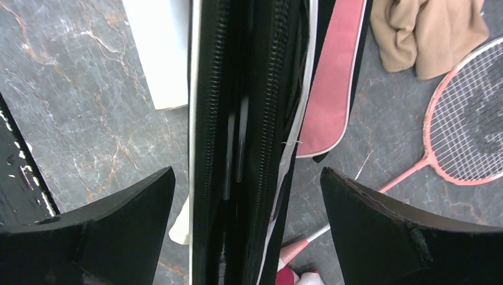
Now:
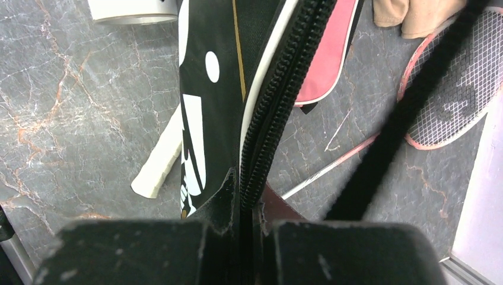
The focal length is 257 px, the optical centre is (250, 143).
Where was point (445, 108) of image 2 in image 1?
[489, 140]
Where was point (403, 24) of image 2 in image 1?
[415, 66]
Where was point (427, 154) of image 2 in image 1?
[475, 189]
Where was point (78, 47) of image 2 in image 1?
[125, 128]
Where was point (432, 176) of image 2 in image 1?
[486, 212]
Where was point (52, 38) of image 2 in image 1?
[107, 125]
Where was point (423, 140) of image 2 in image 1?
[465, 175]
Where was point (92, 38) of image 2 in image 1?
[134, 120]
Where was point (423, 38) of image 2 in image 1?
[443, 75]
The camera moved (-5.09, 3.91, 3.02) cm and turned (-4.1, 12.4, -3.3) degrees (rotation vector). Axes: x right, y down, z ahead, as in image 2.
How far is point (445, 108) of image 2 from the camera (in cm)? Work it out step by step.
Match in image 1: (489, 140)
Lens distortion: small
With the camera's turn undone = (489, 140) rotated by (4.1, -12.4, 3.3) degrees = (402, 134)
Shift in x = 402 − 445 = -43 px
Pixels from centre = 402 − 250 = 152 px
Depth = (focal length × move right − pixels from centre × move ahead) ÷ shift = (257 × (-5.09) − 152 × 3.02) ÷ (-43) = (-1308.13 − 459.04) ÷ (-43) = -1767.17 ÷ (-43) = 41.1 cm
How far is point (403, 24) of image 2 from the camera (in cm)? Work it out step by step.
Match in image 1: (415, 66)
Lens distortion: small
With the camera's turn undone = (415, 66) rotated by (4.1, -12.4, 3.3) degrees = (352, 62)
Shift in x = 352 − 403 = -51 px
Pixels from centre = 352 − 250 = 102 px
Depth = (focal length × move right − pixels from centre × move ahead) ÷ shift = (257 × (-5.09) − 102 × 3.02) ÷ (-51) = (-1308.13 − 308.04) ÷ (-51) = -1616.17 ÷ (-51) = 31.7 cm
